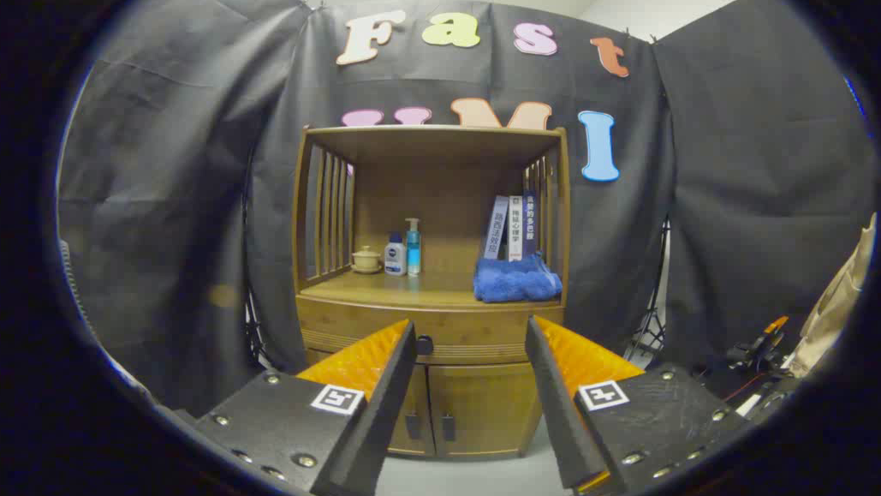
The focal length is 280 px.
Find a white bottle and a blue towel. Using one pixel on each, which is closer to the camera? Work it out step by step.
White bottle: at (395, 249), depth ≈ 77.4 cm
Blue towel: at (510, 282), depth ≈ 51.9 cm
Comparison: 51.9 < 77.4
Answer: blue towel
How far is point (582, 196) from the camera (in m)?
0.934
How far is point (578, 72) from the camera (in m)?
0.968
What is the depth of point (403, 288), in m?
0.629
